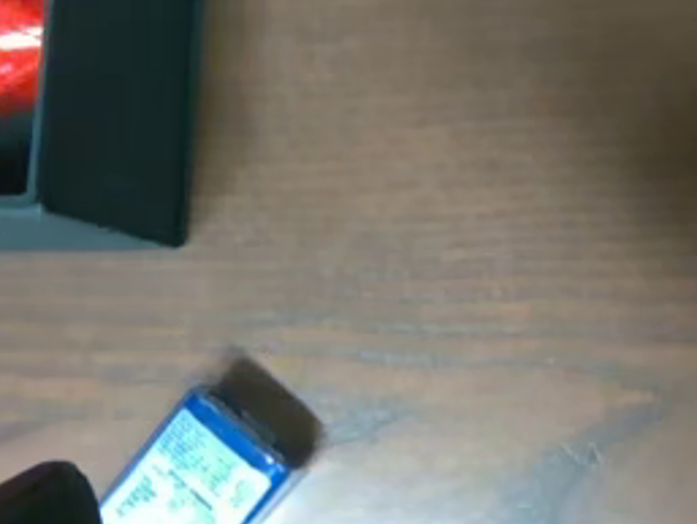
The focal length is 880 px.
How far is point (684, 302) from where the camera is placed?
0.26 meters

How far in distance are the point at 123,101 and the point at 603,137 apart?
0.474 ft

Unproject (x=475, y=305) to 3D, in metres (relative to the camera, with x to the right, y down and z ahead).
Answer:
(0.041, 0.014, 0.278)

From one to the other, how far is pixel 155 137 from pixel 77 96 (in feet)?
0.15

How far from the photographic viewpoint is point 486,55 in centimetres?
28.8

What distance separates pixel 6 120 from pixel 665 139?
22.1 centimetres

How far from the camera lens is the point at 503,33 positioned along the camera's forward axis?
28.7cm

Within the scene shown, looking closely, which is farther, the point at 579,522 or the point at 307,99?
the point at 307,99

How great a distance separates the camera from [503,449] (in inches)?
10.66

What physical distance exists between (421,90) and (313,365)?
3.77 inches

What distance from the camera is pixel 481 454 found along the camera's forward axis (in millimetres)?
272

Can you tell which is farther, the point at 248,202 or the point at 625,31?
the point at 248,202

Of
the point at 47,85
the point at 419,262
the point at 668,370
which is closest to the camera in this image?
the point at 47,85

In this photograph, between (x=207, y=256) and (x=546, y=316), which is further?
(x=207, y=256)

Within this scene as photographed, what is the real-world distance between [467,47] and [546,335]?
9.9cm

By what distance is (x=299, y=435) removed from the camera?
28.7cm

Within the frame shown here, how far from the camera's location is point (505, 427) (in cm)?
27.1

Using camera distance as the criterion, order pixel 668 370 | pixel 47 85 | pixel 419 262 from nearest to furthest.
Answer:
1. pixel 47 85
2. pixel 668 370
3. pixel 419 262

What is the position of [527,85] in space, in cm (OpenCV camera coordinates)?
(5.9, -5.8, 28.3)

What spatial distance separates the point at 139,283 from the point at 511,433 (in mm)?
130

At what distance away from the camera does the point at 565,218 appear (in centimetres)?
27.5

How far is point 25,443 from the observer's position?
0.31 metres

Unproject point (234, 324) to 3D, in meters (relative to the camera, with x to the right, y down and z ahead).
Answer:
(-0.035, 0.020, 0.297)
